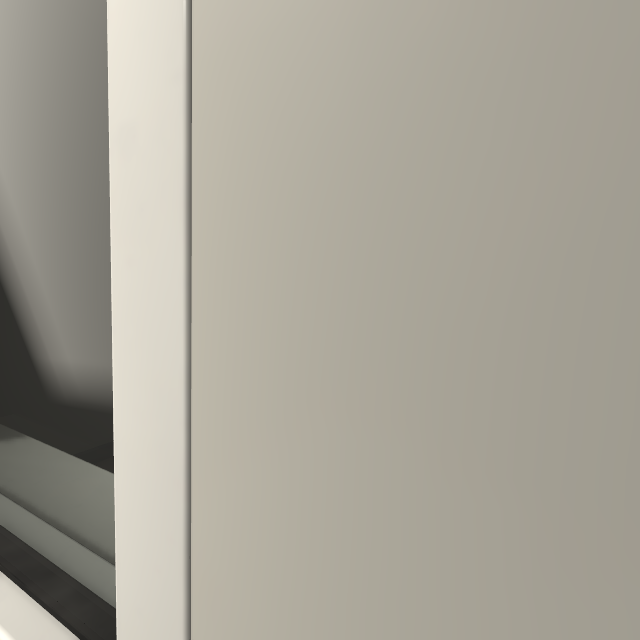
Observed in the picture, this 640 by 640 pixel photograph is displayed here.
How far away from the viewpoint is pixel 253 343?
0.122 meters

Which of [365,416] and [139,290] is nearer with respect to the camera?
[365,416]

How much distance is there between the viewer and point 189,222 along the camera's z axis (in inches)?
5.29

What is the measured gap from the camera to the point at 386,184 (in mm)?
97

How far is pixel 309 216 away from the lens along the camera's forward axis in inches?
4.29

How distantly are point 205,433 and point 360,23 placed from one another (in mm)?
135

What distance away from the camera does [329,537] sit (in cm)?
11.2

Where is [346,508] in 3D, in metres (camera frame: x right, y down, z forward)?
(0.008, 0.055, 0.108)

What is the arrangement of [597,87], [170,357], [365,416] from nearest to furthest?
[597,87], [365,416], [170,357]

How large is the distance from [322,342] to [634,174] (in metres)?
0.079

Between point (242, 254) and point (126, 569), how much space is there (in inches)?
5.89

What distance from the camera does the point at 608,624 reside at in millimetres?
79

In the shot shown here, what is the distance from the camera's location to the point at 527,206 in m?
0.082

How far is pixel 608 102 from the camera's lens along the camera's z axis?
0.243 feet

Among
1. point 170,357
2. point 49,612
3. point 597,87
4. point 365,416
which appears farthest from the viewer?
point 49,612

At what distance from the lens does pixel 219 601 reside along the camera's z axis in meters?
0.136

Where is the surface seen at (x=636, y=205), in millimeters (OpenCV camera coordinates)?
(62, -22, 73)

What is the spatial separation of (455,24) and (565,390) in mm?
87

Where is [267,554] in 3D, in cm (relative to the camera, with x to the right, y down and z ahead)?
(-1.7, 7.8, 12.4)

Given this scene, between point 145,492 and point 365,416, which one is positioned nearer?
point 365,416

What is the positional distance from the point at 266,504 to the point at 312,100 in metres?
0.125

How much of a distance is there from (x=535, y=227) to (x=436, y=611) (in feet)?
0.323

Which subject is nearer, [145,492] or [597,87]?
[597,87]
